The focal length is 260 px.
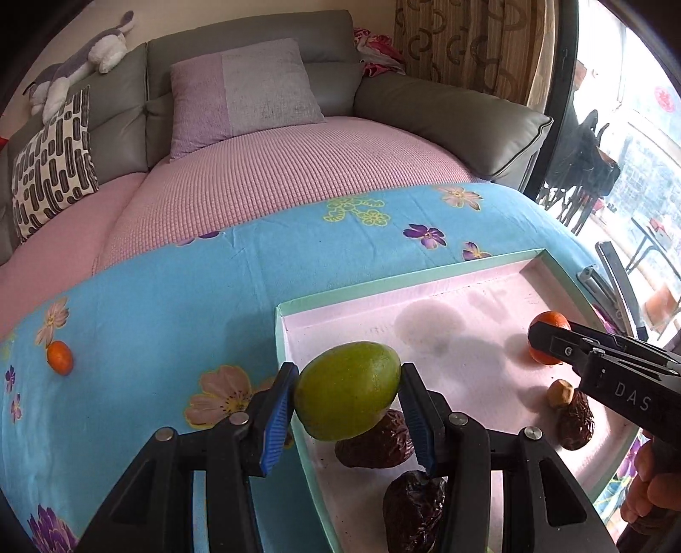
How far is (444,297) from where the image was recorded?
0.717ft

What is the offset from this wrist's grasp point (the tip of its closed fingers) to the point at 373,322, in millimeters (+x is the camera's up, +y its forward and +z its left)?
(17, 70, -22)

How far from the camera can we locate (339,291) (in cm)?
18.3

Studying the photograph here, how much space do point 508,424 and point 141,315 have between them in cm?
32.8

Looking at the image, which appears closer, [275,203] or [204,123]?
[275,203]

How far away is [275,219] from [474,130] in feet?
1.588

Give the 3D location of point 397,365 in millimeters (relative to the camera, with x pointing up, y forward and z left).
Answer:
(-28, 106, -22)

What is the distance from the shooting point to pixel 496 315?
0.208 metres

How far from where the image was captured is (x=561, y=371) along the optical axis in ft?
0.558

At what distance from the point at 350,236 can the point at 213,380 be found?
19.1 cm

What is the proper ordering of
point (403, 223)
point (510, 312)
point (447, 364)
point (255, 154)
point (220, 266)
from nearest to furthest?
point (447, 364), point (510, 312), point (220, 266), point (403, 223), point (255, 154)

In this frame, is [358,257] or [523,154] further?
[523,154]

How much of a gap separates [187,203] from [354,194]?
0.832 ft

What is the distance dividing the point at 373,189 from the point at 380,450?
349 mm

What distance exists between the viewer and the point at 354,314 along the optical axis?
202 millimetres

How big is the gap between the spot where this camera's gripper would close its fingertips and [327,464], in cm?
6.6

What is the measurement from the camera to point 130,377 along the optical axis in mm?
159

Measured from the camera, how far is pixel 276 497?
12.1 cm

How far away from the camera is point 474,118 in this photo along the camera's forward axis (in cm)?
43.3

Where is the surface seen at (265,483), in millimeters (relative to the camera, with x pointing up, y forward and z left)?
(-113, 126, 49)

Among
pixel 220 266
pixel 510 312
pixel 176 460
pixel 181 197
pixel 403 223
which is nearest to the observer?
pixel 176 460

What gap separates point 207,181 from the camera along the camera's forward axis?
36.1 cm

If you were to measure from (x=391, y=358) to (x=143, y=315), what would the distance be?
9.16 inches

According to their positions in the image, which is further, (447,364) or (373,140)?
(373,140)

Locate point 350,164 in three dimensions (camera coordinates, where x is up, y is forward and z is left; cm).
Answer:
(22.3, 39.2, -1.0)

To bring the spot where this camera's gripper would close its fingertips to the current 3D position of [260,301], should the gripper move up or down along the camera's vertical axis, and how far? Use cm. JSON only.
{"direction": "up", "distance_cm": 3.3}

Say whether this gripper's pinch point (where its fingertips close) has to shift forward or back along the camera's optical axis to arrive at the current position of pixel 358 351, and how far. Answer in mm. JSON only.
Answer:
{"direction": "back", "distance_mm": 29}
